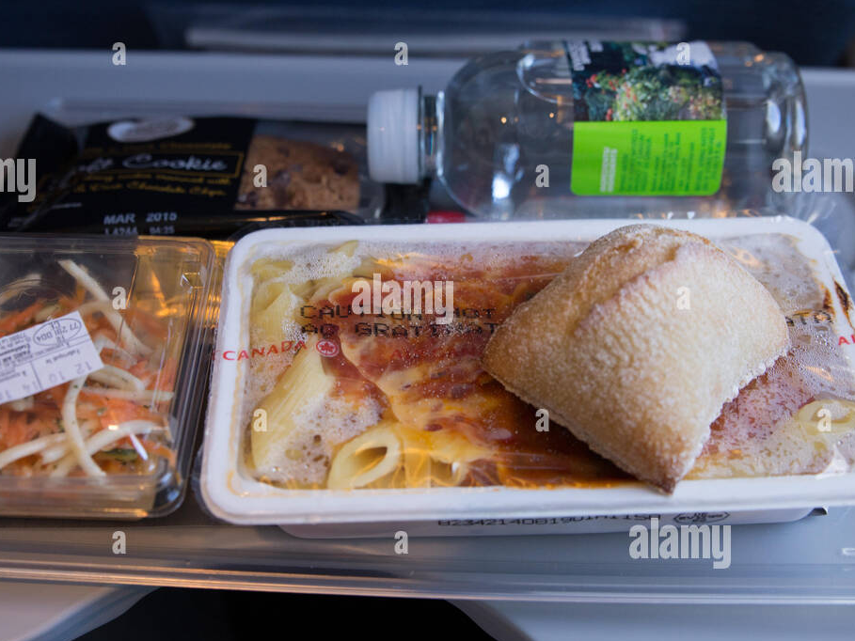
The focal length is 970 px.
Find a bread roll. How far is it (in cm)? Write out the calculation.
Location: (640, 346)
Opposite edges: (503, 383), (780, 309)
Apparent size = √((780 − 503)² + (383 − 309)²) = 287 px
Real size ≈ 7.4 cm
Distance from the camera = focal length × real size ÷ apparent size = 970 × 7.4 ÷ 287 = 25.0 cm
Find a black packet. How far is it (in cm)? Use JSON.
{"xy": [198, 180], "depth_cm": 33.2}
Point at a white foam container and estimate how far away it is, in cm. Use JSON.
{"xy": [537, 500], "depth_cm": 24.2}
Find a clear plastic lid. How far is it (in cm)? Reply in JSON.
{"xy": [30, 378], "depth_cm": 26.3}
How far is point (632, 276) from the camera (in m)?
0.252
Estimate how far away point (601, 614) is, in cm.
26.3
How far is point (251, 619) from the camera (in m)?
0.378
